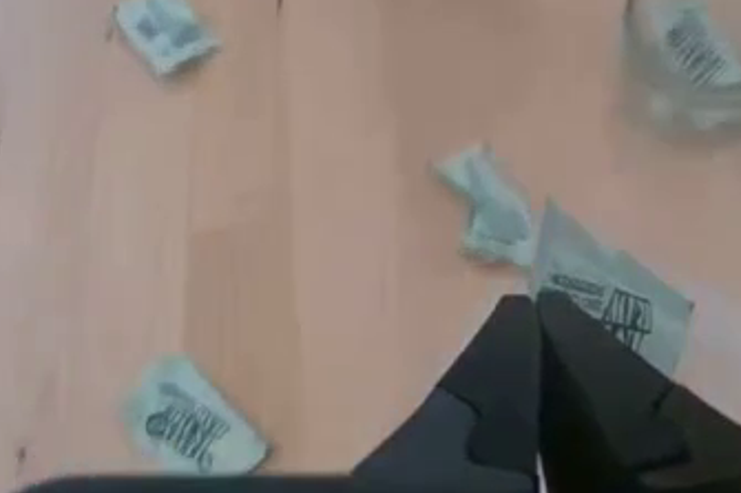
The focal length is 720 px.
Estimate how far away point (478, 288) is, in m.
0.290
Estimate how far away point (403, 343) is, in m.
0.284
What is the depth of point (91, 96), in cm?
34.6
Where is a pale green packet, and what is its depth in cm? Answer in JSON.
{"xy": [191, 429], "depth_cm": 27.6}
